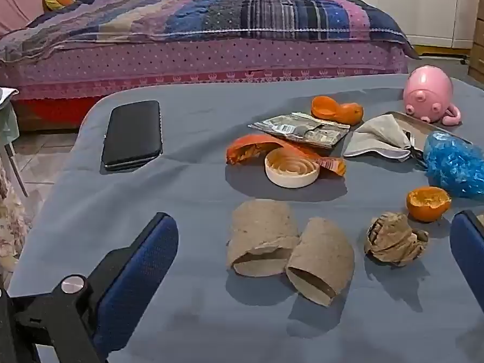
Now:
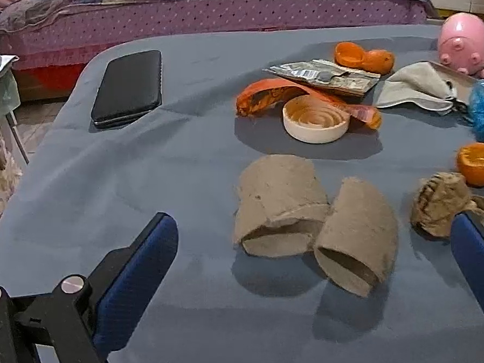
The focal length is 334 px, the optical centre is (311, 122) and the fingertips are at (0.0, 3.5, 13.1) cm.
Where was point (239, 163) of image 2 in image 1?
[230, 205]
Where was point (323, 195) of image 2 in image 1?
[294, 230]
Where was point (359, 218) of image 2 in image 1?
[321, 248]
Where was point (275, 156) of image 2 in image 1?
[259, 200]
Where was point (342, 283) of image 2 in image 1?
[309, 295]
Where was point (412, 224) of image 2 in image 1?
[365, 252]
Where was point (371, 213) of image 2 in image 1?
[331, 243]
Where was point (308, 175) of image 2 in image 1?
[284, 215]
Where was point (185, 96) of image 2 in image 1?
[183, 145]
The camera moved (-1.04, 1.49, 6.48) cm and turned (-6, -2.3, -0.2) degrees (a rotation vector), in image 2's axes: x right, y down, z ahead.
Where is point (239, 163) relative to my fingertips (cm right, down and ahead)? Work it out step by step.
Same point in image 1: (230, 205)
Lens distortion: small
With the camera's turn undone = (230, 205) rotated by (6, 2.3, 0.2) degrees = (245, 168)
Disparity in x = 245 - 239 = 6 px, too small to triangulate
Estimated depth ≈ 26.3 cm
Right of the camera = (x - centre x) * depth / focal length = (239 - 311) * 26.3 / 334 = -5.7 cm
Down from the camera = (y - centre y) * depth / focal length = (163 - 122) * 26.3 / 334 = 3.2 cm
From the fingertips = (right, down, depth) - fingertips = (-5.7, 3.2, 26.3) - (0.0, 3.5, 13.1) = (-5.7, -0.3, 13.2) cm
Would closing now pinch that exact spot? no
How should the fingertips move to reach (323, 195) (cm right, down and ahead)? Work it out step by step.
Same point in image 1: (294, 230)
Lens distortion: small
With the camera's turn undone = (294, 230) rotated by (6, 2.3, 0.2) degrees = (307, 192)
Disparity in x = 307 - 323 = -16 px
Pixels from centre = 307 - 311 = -4 px
Depth = (focal length * move right - pixels from centre * move ahead) / disparity = (334 * (-1.04) - (-4) * 6.48) / (-16) = (-347.36 - (-25.92)) / (-16) = -321.44 / (-16) = 20.1 cm
Right of the camera = (x - centre x) * depth / focal length = (323 - 311) * 20.1 / 334 = 0.7 cm
Down from the camera = (y - centre y) * depth / focal length = (195 - 122) * 20.1 / 334 = 4.4 cm
From the fingertips = (right, down, depth) - fingertips = (0.7, 4.4, 20.1) - (0.0, 3.5, 13.1) = (0.7, 0.9, 7.0) cm
Would closing now pinch that exact spot? no
